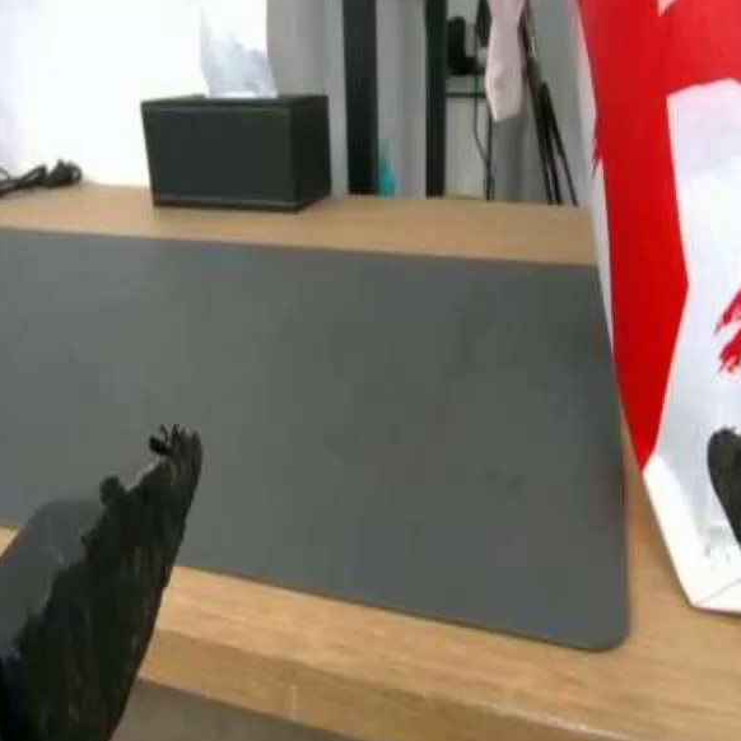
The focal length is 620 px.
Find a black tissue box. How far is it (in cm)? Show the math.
Position in the image: (246, 153)
Opposite edges: (148, 155), (329, 152)
Size in the image = √((329 - 148)² + (155 - 152)²) = 181 px
Real size ≈ 22.7 cm
Distance from the camera = focal length · real size / size in the image = 620 · 22.7 / 181 = 77.8 cm
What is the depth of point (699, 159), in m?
0.209
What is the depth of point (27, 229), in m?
0.712
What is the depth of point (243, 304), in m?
0.505
